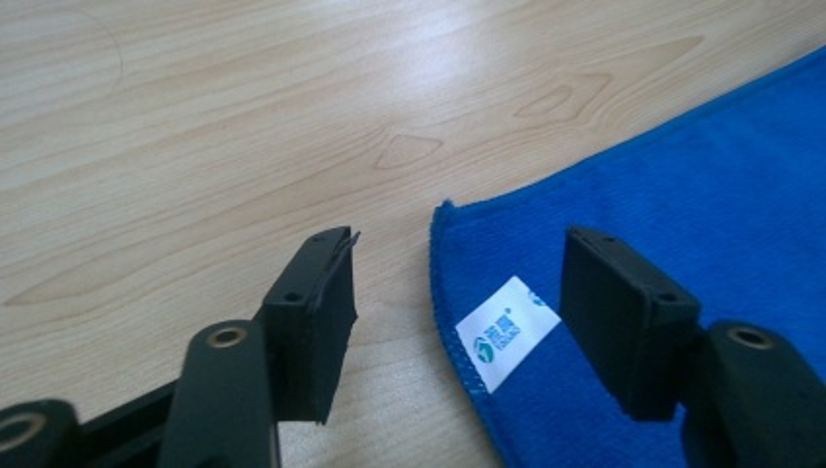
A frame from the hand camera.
Counting pixel columns from the left edge, does the blue cloth at pixel x=706, y=190 come after the middle column?
A) no B) yes
B
Cropping away the half of the image with the part of the blue cloth at pixel x=706, y=190, which half would be kept, left or right?
A) left B) right
A
